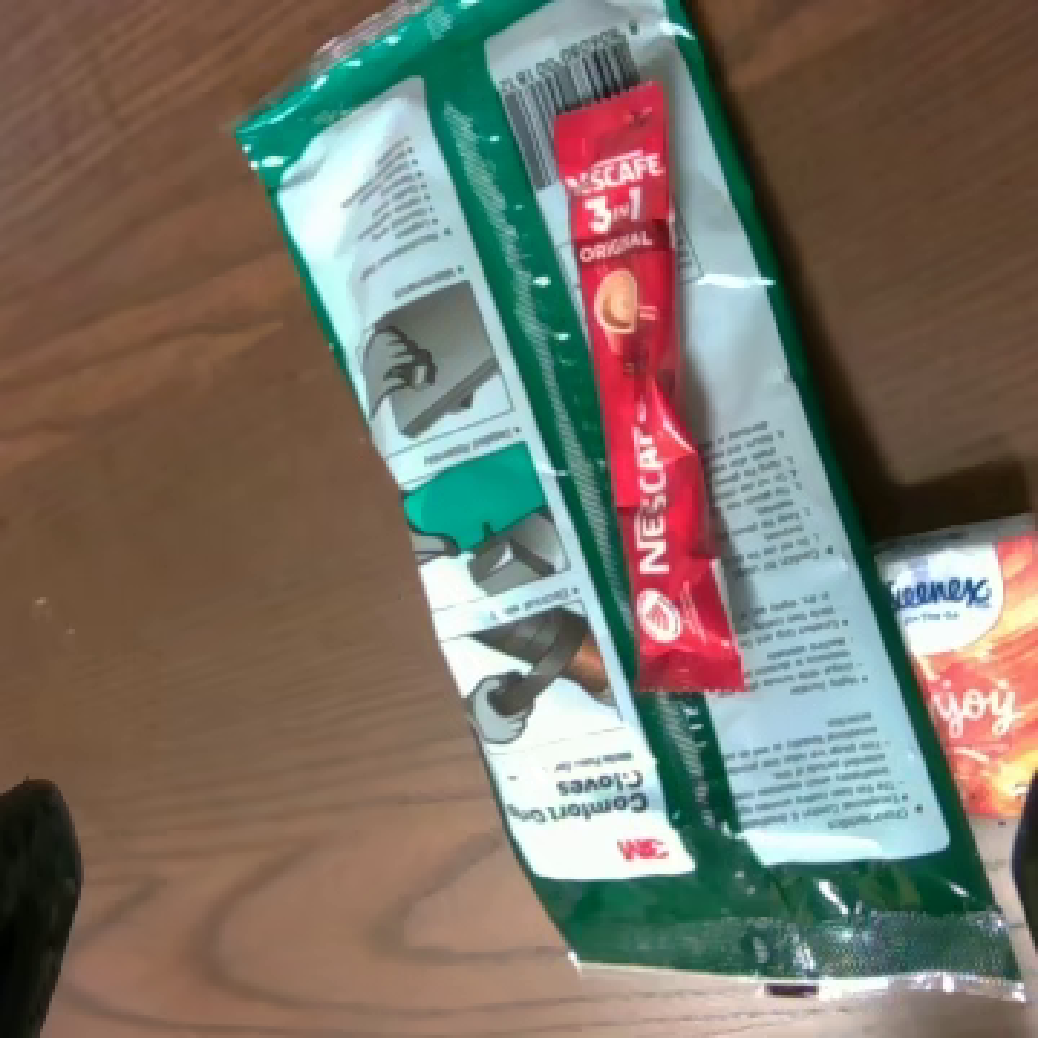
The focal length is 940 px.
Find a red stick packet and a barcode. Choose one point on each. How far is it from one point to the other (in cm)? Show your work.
Red stick packet: at (609, 134), depth ≈ 23.4 cm
Barcode: at (589, 73), depth ≈ 24.1 cm
Gap in the image plane ≈ 1.9 cm
Depth gap = 24.1 - 23.4 = 0.7 cm
Straight-line distance = √(gap in the image plane² + depth gap²) = √(1.9² + 0.7²) = 2.0 cm
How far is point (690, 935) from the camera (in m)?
0.270
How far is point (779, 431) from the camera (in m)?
0.238
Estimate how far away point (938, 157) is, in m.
0.235
